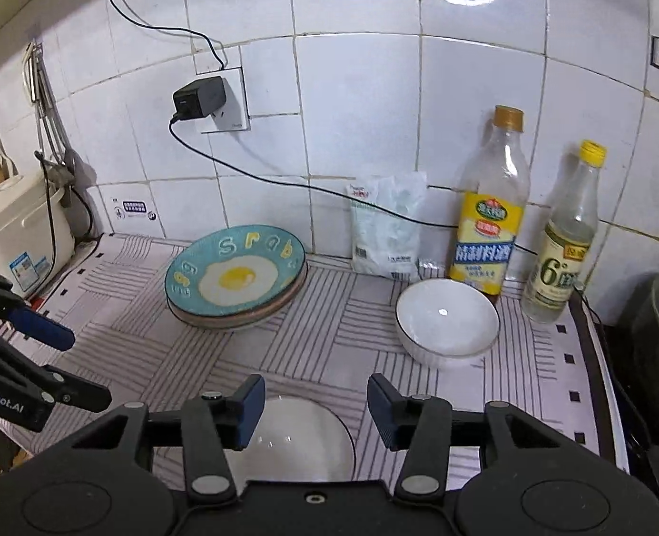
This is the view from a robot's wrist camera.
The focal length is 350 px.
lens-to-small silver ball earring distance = no small silver ball earring in view
plates pixel = (237, 275)
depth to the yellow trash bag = no yellow trash bag in view
